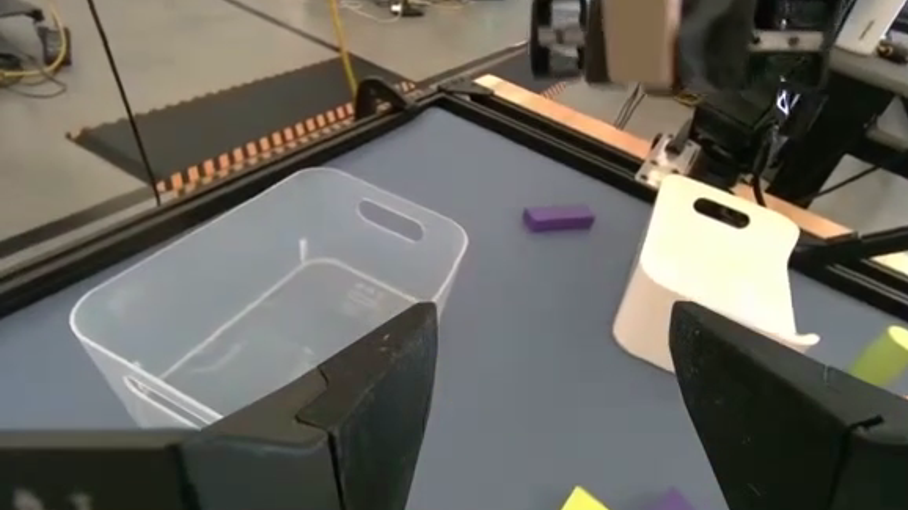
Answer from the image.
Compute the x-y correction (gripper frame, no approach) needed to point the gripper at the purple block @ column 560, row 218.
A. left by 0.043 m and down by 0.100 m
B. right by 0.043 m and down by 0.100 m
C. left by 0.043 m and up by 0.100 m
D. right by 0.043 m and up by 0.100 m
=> B
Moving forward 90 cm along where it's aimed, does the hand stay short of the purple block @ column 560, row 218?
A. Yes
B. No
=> B
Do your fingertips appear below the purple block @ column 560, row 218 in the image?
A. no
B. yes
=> B
